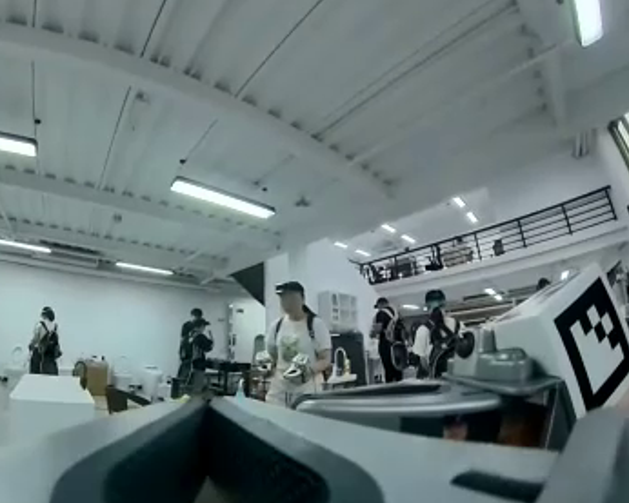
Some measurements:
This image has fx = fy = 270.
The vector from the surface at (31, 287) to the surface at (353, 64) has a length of 5.4 m.
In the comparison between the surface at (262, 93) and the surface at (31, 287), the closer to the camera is the surface at (262, 93).
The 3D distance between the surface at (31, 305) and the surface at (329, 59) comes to 5.4 m.
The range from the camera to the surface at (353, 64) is 1.7 m.
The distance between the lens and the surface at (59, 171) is 2.0 m.
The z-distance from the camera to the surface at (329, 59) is 1.7 m.
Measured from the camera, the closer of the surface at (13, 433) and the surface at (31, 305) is the surface at (13, 433).
